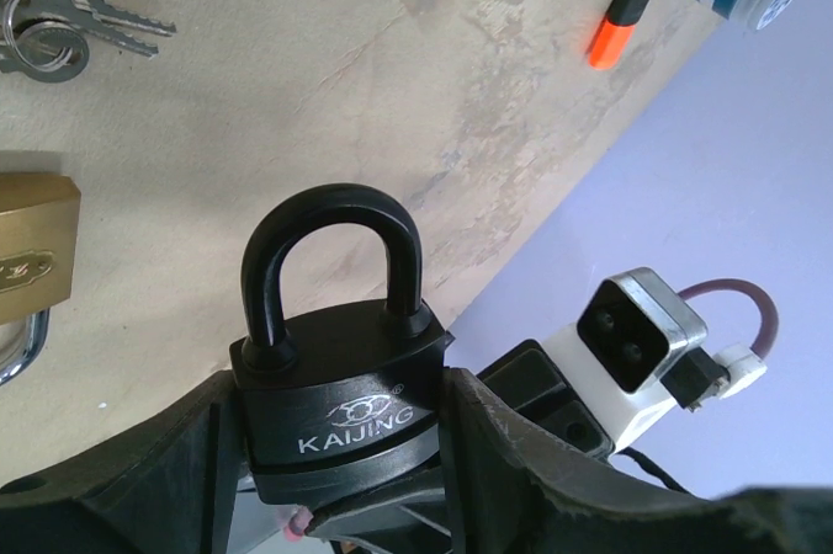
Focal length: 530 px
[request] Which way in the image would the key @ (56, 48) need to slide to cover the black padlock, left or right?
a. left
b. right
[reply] b.
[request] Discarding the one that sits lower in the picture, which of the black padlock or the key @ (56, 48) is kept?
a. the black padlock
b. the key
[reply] b.
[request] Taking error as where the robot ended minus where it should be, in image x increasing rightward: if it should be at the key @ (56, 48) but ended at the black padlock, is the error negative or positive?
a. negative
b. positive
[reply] b.
